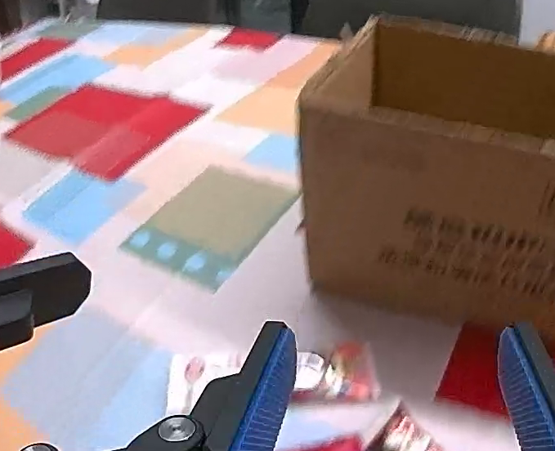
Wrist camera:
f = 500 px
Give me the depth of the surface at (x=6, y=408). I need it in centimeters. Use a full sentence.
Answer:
The depth of the surface at (x=6, y=408) is 29.8 centimetres.
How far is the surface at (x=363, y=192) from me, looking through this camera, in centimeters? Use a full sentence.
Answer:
Measured from the camera, the surface at (x=363, y=192) is 27.8 centimetres away.
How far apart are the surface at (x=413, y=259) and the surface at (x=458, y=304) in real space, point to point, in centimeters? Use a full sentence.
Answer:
A string stretched from the surface at (x=413, y=259) to the surface at (x=458, y=304) would measure 4.5 centimetres.
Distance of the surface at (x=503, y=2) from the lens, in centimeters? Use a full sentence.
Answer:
The image puts the surface at (x=503, y=2) at a depth of 67.0 centimetres.
